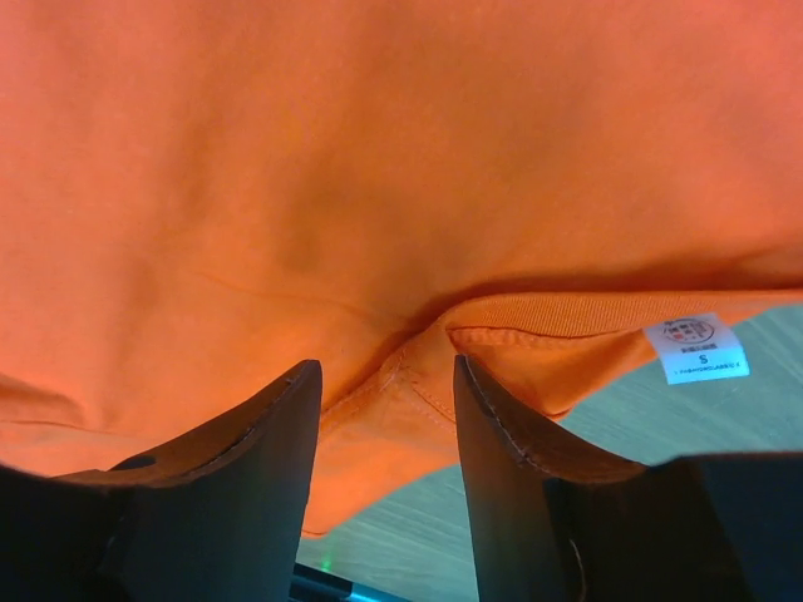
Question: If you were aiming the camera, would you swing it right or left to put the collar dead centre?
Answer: right

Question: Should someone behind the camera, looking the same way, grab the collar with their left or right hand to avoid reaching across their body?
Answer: right

